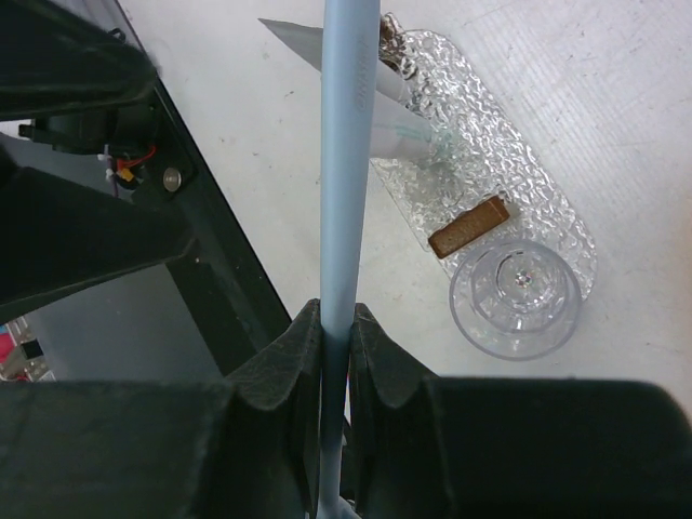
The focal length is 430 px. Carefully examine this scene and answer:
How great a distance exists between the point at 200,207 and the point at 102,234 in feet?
1.24

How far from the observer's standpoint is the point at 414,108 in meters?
0.39

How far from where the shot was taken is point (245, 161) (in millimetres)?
486

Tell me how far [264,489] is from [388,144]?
0.24m

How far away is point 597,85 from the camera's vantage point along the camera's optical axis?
12.69 inches

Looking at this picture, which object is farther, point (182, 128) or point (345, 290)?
point (182, 128)

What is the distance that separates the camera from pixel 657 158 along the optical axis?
31.1 cm

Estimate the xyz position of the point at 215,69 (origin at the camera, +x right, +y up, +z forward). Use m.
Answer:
(-0.148, 0.218, 0.490)

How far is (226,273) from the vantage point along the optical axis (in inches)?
20.42

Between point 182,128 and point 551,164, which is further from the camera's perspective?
point 182,128

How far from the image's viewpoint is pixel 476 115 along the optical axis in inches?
14.36

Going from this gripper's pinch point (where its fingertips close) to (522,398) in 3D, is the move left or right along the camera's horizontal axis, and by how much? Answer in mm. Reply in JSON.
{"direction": "right", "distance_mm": 17}

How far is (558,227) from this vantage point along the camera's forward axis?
1.138 ft

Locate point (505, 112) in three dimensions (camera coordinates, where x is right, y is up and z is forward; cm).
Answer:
(13.5, 12.2, 35.5)

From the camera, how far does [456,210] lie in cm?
38.2

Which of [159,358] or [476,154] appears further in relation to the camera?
[159,358]

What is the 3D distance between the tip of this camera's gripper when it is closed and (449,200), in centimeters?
26.4

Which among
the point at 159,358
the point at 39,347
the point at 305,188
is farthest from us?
the point at 39,347

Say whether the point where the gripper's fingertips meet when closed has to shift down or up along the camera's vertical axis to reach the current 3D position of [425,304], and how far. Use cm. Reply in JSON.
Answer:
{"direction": "down", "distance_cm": 2.6}

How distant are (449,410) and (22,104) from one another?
0.331 ft

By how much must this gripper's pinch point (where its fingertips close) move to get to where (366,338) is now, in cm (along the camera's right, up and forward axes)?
(0.8, -0.1, -4.5)

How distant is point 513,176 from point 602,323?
14.0 centimetres

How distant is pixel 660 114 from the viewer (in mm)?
307

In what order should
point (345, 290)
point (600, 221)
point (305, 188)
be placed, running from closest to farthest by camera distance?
point (345, 290), point (600, 221), point (305, 188)

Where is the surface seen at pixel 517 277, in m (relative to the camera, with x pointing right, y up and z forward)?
(0.149, -0.017, 0.365)

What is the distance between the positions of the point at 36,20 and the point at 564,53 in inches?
14.00

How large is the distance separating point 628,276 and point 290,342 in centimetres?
32.7
